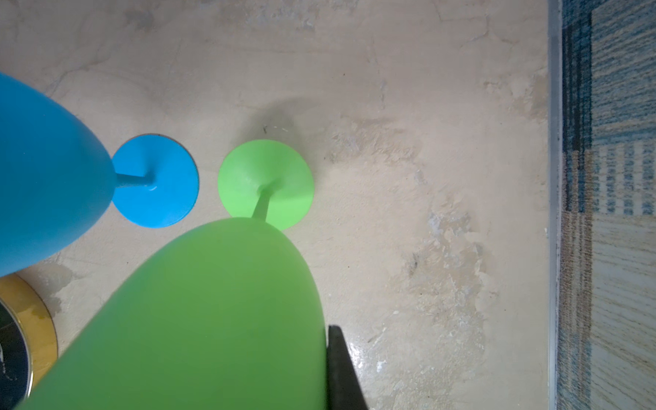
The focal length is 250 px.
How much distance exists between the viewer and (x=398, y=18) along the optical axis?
0.747 ft

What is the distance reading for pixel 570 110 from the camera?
28.9 cm

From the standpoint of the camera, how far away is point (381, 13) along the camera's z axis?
22.6cm

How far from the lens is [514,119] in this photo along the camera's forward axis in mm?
244

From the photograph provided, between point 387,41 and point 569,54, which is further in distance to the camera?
point 569,54

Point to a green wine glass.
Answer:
(205, 310)

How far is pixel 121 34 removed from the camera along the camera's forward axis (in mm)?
207

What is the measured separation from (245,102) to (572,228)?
0.384m

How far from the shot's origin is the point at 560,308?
31.6 centimetres

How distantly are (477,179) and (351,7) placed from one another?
190 mm

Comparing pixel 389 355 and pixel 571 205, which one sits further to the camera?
pixel 571 205

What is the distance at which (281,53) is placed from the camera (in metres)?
0.220

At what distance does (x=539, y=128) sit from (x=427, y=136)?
0.115 metres

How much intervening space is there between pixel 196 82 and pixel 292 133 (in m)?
0.091

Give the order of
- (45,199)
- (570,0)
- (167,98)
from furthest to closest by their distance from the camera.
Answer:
(570,0) → (167,98) → (45,199)

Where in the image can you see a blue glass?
(155, 180)

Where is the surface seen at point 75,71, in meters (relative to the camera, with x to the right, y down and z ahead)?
(-0.211, -0.105, 0.205)

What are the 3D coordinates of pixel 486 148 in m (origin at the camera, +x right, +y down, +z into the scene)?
(0.153, -0.051, 0.243)

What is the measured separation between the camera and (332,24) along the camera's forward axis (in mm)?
222
